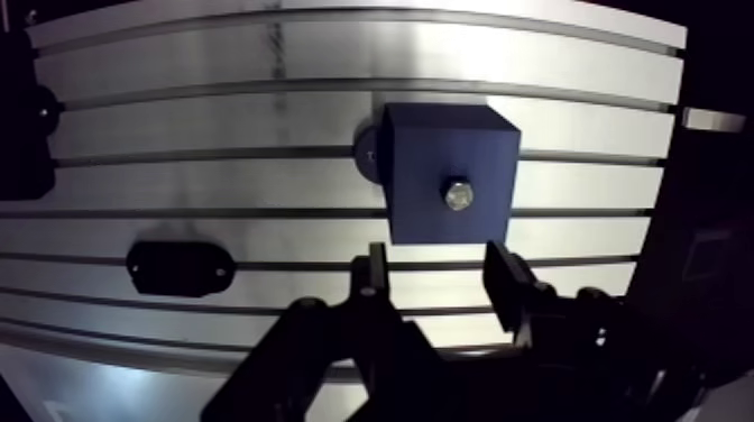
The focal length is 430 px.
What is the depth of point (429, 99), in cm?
29.3
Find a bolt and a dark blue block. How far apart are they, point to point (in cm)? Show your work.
Bolt: at (459, 192), depth ≈ 24.2 cm
Dark blue block: at (446, 143), depth ≈ 23.6 cm
Offset in the image plane ≈ 2.9 cm
Depth offset = 24.2 - 23.6 = 0.6 cm
Straight-line distance = √(offset in the image plane² + depth offset²) = √(2.9² + 0.6²) = 3.0 cm
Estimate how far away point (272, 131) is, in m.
0.30
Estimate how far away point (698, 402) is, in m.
0.08
